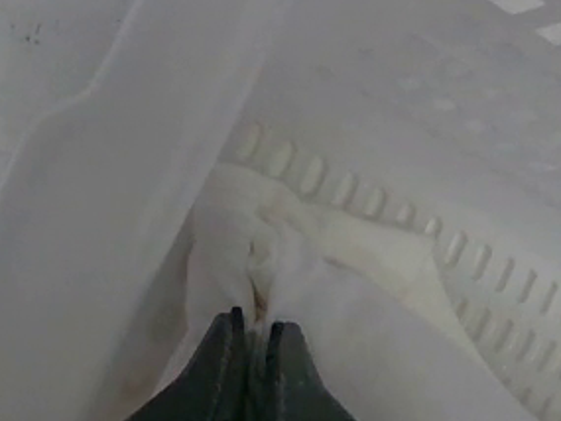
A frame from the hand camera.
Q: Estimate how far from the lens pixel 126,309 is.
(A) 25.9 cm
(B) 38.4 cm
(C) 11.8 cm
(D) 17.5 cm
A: (D)
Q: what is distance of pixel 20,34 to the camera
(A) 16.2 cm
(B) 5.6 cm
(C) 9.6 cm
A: (A)
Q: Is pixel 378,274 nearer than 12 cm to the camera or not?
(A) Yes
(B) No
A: (B)
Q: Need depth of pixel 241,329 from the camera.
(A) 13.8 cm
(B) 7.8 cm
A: (A)
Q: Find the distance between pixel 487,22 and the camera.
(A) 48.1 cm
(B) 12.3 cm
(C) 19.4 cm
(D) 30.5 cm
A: (C)
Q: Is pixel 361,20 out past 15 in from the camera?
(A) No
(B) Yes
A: (A)
